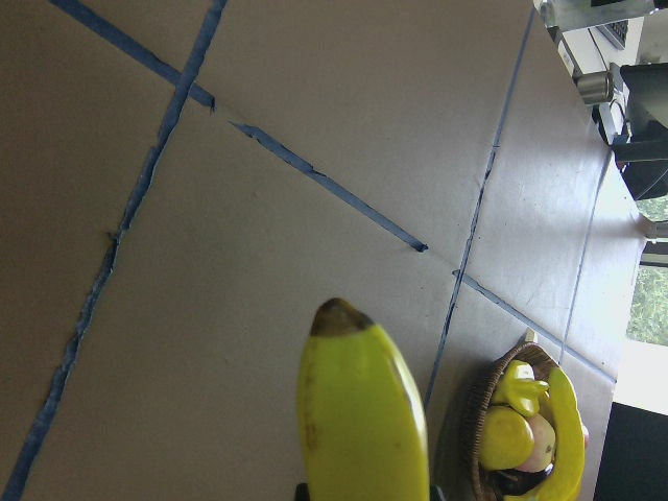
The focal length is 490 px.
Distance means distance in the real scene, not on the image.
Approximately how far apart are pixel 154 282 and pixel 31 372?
8.4 cm

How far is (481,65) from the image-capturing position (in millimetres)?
583

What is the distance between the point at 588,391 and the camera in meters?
0.987

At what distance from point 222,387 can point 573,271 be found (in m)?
0.722

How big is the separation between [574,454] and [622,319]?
2.158 ft

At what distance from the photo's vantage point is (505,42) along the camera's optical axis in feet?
2.042

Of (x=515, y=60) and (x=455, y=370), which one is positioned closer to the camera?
(x=455, y=370)

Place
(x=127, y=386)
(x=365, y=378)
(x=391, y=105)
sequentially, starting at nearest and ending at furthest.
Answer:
(x=365, y=378), (x=127, y=386), (x=391, y=105)

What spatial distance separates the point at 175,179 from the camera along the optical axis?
319mm

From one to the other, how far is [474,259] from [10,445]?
50.3cm

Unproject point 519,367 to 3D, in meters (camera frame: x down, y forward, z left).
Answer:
(0.147, 0.623, -0.237)

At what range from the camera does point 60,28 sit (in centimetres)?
26.4

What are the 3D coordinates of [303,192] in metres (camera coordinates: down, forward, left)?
(-0.050, 0.398, 0.026)

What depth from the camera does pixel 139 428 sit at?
315 mm

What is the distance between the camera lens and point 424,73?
0.503 metres

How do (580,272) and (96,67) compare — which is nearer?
(96,67)

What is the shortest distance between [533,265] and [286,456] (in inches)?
19.77

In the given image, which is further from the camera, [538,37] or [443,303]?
[538,37]

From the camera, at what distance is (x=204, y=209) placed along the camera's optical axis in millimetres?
336

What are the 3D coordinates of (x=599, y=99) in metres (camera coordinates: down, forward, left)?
(-0.282, 0.888, -0.486)

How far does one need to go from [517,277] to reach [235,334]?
0.479m

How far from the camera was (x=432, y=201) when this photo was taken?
53.3 cm

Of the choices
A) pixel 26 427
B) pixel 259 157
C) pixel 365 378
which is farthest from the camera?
pixel 259 157
